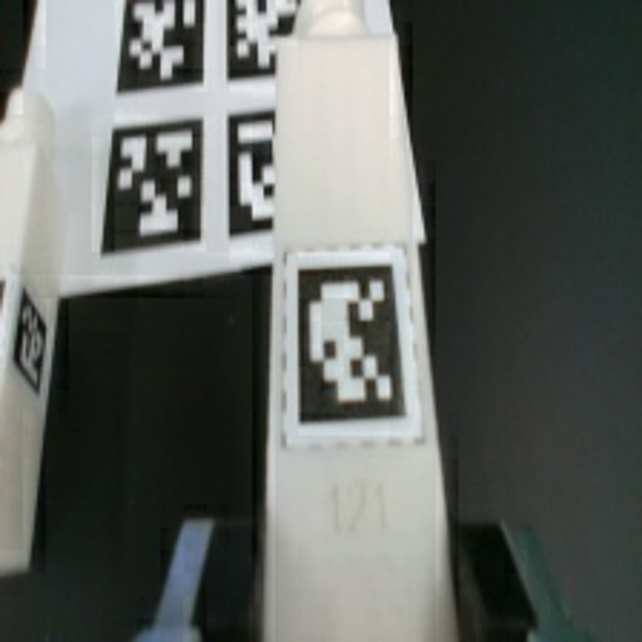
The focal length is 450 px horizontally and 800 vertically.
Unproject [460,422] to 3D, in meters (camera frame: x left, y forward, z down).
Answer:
(-0.058, 0.197, 0.026)

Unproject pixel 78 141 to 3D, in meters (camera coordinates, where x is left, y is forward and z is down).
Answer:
(0.128, 0.235, -0.051)

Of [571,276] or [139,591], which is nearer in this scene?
[139,591]

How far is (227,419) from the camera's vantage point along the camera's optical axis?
19.6 cm

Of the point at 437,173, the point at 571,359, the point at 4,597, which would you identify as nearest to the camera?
the point at 4,597

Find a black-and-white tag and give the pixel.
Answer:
(351, 345)

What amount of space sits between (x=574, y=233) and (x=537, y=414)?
2.43 inches

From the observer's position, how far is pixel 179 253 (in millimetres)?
218

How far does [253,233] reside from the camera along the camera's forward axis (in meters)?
0.221

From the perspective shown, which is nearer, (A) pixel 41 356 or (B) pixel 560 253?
(A) pixel 41 356

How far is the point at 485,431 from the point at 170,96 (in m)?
0.186

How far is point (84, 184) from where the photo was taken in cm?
22.8

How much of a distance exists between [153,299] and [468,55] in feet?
0.607

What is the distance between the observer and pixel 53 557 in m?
0.181

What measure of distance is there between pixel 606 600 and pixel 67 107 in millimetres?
284

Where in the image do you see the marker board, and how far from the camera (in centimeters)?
(179,130), 23.8 centimeters

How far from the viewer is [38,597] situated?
0.580ft

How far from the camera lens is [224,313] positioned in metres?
0.210

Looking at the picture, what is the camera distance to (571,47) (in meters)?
0.261
